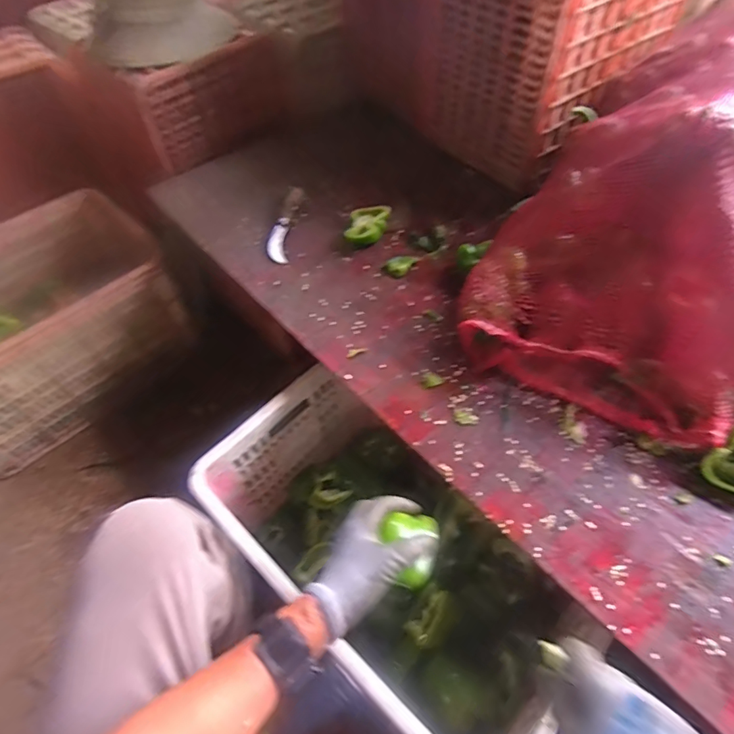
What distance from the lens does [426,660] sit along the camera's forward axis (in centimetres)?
61.2

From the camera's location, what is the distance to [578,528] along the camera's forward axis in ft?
1.691

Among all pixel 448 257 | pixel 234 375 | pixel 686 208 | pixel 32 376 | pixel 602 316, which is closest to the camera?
pixel 686 208

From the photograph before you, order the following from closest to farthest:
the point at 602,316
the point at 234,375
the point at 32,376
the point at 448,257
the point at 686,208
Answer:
the point at 686,208
the point at 602,316
the point at 448,257
the point at 32,376
the point at 234,375

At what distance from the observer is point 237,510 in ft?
2.554

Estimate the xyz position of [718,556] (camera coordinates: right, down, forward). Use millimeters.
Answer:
(372, 201, 497)

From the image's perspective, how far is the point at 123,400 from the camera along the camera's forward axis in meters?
1.056

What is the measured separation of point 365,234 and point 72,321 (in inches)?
23.81

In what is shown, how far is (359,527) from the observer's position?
0.454 m

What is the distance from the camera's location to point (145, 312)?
103.6 cm

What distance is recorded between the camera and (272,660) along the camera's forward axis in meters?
0.369

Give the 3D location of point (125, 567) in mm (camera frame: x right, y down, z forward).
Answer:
(-203, 169, 395)

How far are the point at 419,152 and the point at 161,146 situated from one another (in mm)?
650

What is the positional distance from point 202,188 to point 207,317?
0.295 meters

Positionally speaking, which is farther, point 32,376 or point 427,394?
point 32,376

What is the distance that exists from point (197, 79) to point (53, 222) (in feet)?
1.883

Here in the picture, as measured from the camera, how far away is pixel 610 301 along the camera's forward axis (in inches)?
24.49

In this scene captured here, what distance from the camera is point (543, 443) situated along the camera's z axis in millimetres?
577

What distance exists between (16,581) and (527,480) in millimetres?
970

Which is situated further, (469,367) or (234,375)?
(234,375)

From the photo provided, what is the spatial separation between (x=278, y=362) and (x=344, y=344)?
1.719 feet

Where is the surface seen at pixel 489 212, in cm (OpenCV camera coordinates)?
(23.5, -29.8, 90.4)
